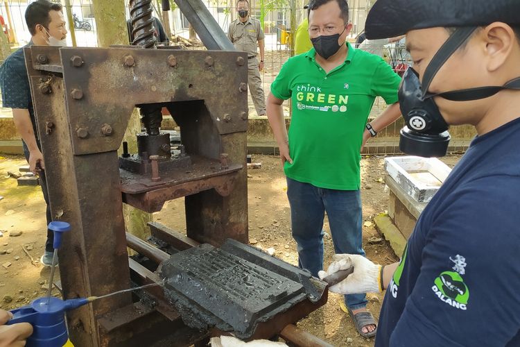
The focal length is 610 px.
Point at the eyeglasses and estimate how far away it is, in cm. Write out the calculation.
Location: (322, 30)
Edge pixels: (308, 31), (337, 29)
Apparent span = √((337 − 308)² + (31 − 29)²) = 29 px
Physical span ≈ 11.7 cm
Distance from the camera = focal length × physical span / apparent span = 610 × 11.7 / 29 = 246.1 cm
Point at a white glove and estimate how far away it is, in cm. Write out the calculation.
Location: (357, 277)
Edge pixels: (319, 271), (381, 280)
Apparent span = √((381 − 319)² + (280 − 271)²) = 63 px
Physical span ≈ 19.0 cm
Distance from the camera = focal length × physical span / apparent span = 610 × 19.0 / 63 = 184.0 cm
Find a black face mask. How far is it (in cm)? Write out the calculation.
Location: (326, 44)
Edge pixels: (316, 50), (346, 28)
Apparent span = √((346 − 316)² + (50 − 28)²) = 37 px
Physical span ≈ 15.1 cm
Distance from the camera = focal length × physical span / apparent span = 610 × 15.1 / 37 = 248.9 cm
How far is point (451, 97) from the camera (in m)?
1.343
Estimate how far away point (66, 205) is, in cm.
180.4
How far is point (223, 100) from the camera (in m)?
1.921
